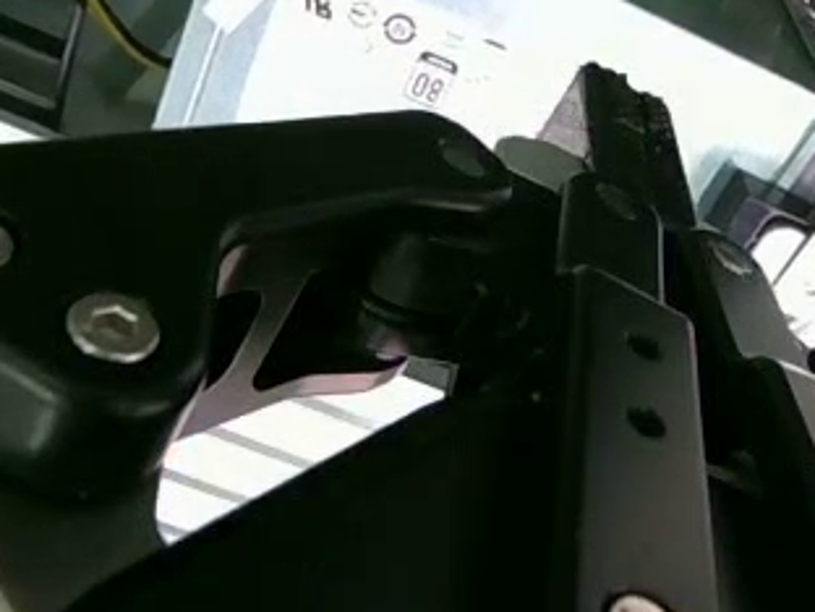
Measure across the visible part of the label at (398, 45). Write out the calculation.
Actual span ≈ 5.1 cm
Edge pixels: (266, 34), (508, 55)
Span in pixels = √((508 - 266)² + (55 - 34)²) = 243 px
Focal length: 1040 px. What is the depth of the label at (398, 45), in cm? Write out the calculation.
Distance = focal length × actual span / span in pixels = 1040 × 5.1 / 243 = 21.8 cm
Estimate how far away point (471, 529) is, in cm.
7.7
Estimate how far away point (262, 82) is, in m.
0.221
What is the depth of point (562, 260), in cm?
10.8
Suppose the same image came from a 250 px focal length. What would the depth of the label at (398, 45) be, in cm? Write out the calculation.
Distance = focal length × actual span / span in pixels = 250 × 5.1 / 243 = 5.2 cm
